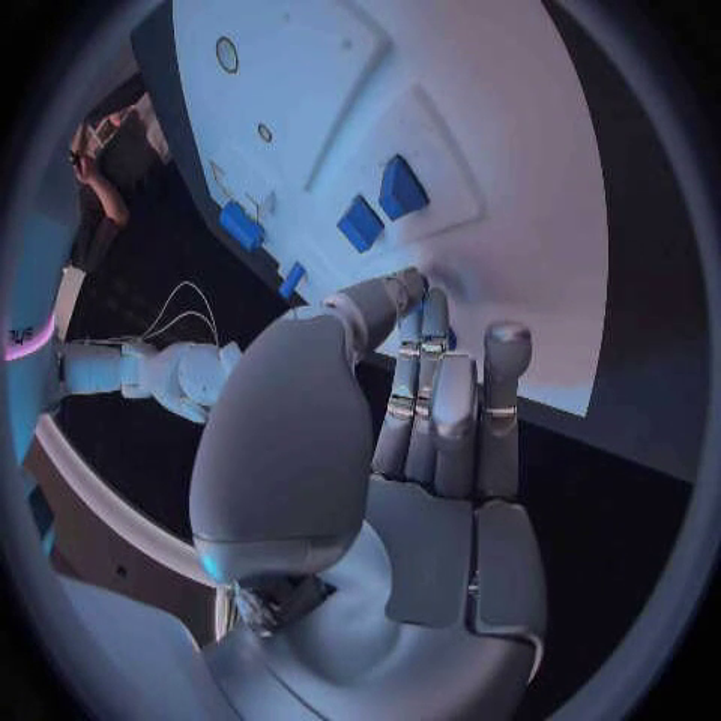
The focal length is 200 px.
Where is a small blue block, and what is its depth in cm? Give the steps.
Position in the image: (359, 224)
Opposite edges: (348, 208), (374, 241)
Size in pixels = √((374 − 348)² + (241 − 208)²) = 42 px
Actual size ≈ 2.1 cm
Distance from the camera = focal length × actual size / size in pixels = 200 × 2.1 / 42 = 10.0 cm
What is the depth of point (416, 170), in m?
0.072
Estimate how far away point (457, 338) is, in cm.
16.8
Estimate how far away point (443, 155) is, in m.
0.061
